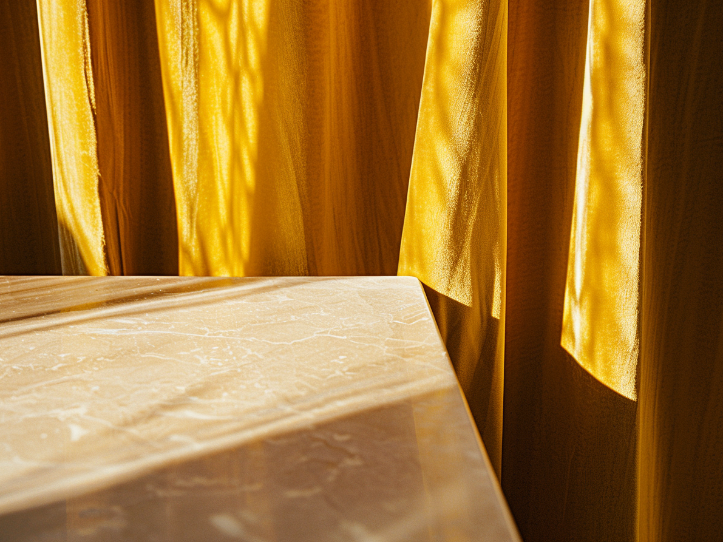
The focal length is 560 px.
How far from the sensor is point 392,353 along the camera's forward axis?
439 mm

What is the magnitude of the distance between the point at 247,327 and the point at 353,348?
12 cm

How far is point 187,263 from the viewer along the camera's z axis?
880mm

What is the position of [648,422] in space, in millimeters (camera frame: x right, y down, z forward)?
(411, 216, 807)

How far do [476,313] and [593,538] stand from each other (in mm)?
342

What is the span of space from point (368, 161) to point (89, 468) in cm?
68

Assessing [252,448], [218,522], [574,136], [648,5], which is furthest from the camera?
[574,136]

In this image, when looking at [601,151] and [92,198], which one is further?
[92,198]

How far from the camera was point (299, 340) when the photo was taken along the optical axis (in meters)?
0.48

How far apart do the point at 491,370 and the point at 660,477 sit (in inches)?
13.5

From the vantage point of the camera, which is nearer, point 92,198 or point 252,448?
point 252,448

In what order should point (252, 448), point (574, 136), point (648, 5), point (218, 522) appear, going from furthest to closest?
point (574, 136), point (648, 5), point (252, 448), point (218, 522)

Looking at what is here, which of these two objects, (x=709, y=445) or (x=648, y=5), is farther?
(x=709, y=445)

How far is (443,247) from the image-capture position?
0.74 meters

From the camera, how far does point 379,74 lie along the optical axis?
871 mm

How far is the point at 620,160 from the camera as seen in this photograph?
687 mm

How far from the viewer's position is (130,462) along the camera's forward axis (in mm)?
289

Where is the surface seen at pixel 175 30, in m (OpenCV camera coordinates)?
(-0.28, -0.36, 0.83)

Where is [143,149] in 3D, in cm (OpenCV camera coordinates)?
(-35, -20, 90)

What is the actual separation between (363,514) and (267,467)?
0.21 feet

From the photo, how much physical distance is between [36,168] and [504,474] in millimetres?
921

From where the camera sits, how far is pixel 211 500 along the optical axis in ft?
0.84

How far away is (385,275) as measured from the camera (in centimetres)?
83
